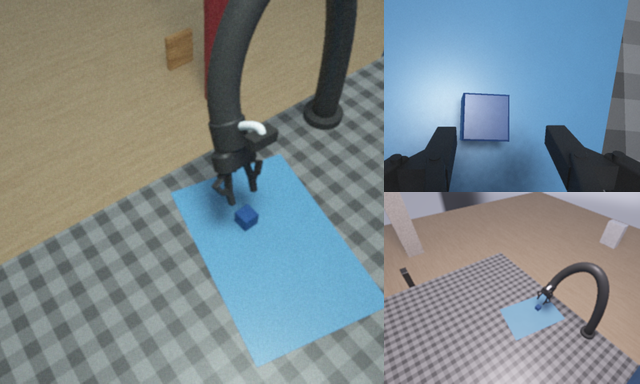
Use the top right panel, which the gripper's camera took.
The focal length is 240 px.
**Question:** How far is it from the cube @ <485, 117> over to the point at <476, 112>?
**Answer:** 0.007 m

**Question:** how far between the point at <434, 162> and the point at <392, 138>
a: 0.109 m
b: 0.241 m
**Answer:** a

**Question:** What's the z-distance of the cube @ <485, 117> from the camera?
a: 0.078 m
b: 0.164 m
**Answer:** b

**Question:** Give the depth of the point at <453, 3> relative to the camera.
a: 0.033 m
b: 0.061 m
c: 0.205 m
d: 0.112 m
**Answer:** c

**Question:** Let me know the depth of the point at <440, 95>.
a: 0.048 m
b: 0.379 m
c: 0.095 m
d: 0.190 m
**Answer:** d

**Question:** What is the depth value of the point at <639, 104>?
a: 1.192 m
b: 0.697 m
c: 0.408 m
d: 0.238 m
**Answer:** d

**Question:** Work out how far the point at <476, 112> is from the camera's viewpoint.
a: 0.163 m
b: 0.084 m
**Answer:** a

**Question:** Tell me how far it is between the point at <639, 104> and the point at <440, 95>.
a: 0.090 m
b: 0.022 m
c: 0.182 m
d: 0.044 m
**Answer:** c

